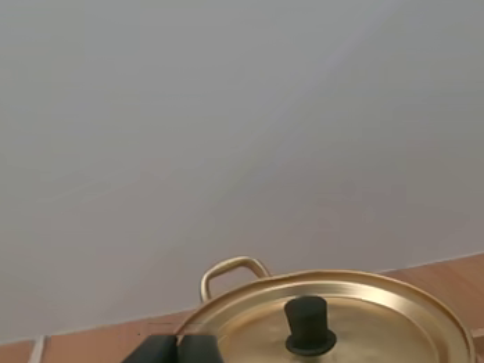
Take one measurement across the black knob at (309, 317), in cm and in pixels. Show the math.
True size ~ 3.2 cm
Endpoints: (309, 295), (311, 355)
Apparent size = sqrt((311 - 309)**2 + (355 - 295)**2) = 60 px
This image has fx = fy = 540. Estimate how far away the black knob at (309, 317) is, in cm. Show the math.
Depth = focal length * true size / apparent size = 540 * 3.2 / 60 = 28.8 cm
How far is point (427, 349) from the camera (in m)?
0.290
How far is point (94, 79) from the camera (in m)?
0.431
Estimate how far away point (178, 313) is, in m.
0.510
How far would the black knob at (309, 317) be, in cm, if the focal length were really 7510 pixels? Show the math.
Depth = focal length * true size / apparent size = 7510 * 3.2 / 60 = 400.5 cm
